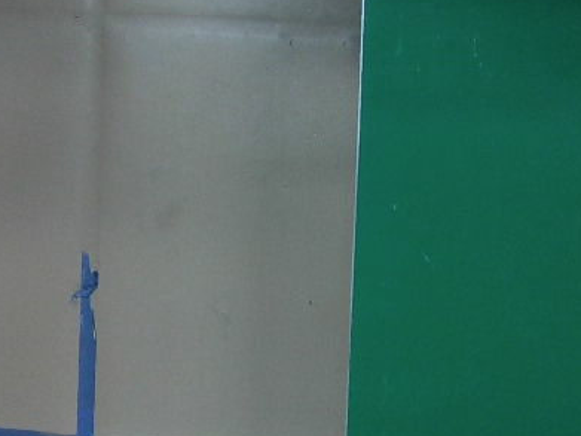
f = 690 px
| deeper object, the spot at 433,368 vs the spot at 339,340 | the spot at 339,340 |
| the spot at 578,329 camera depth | 30.2 centimeters |
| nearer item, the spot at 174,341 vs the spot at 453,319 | the spot at 453,319 |
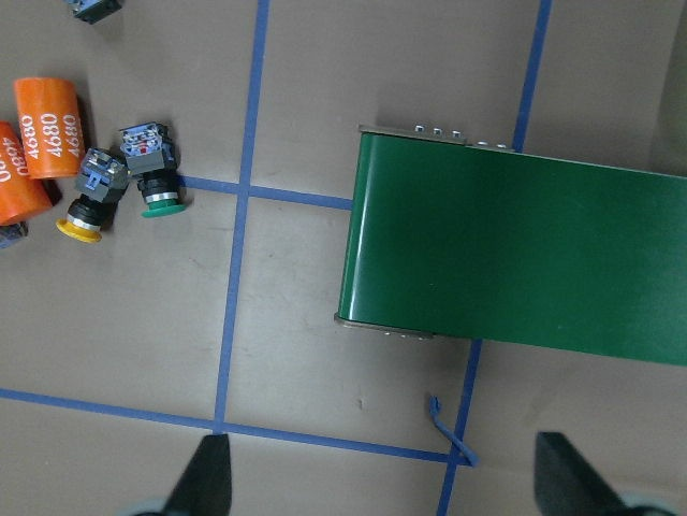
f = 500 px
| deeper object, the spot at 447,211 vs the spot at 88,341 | the spot at 88,341 |
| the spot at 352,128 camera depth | 44.5 centimeters |
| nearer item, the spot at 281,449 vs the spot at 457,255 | the spot at 457,255 |
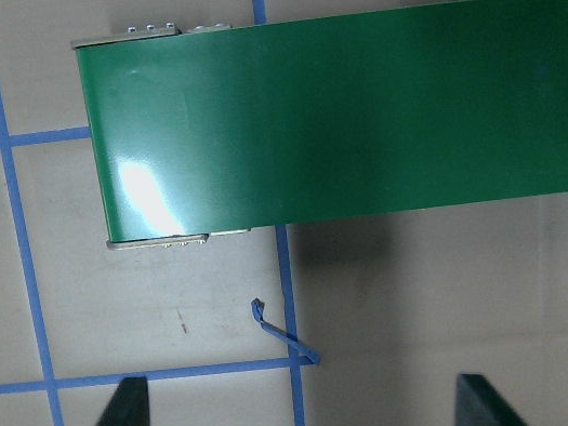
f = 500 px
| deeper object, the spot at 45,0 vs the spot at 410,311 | the spot at 410,311 |
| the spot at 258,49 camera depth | 36.1 centimeters |
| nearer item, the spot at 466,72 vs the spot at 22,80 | the spot at 466,72 |
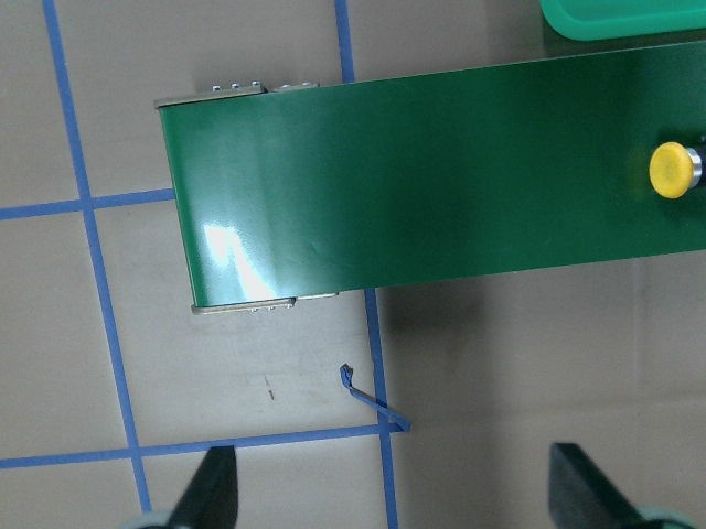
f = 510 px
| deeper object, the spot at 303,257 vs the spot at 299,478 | the spot at 299,478 |
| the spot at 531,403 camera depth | 47.8 centimeters |
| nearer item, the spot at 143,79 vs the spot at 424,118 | the spot at 424,118 |
